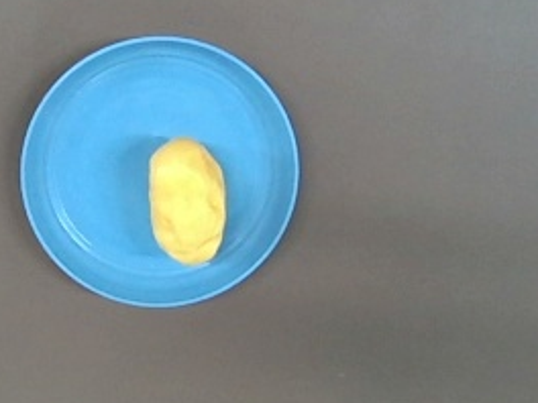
To grasp the potato, the gripper must open about 5.1 centimeters.
In the real world, the longest dimension of the potato is about 8.9 centimeters.
The potato sits 52.9 centimeters from the camera.
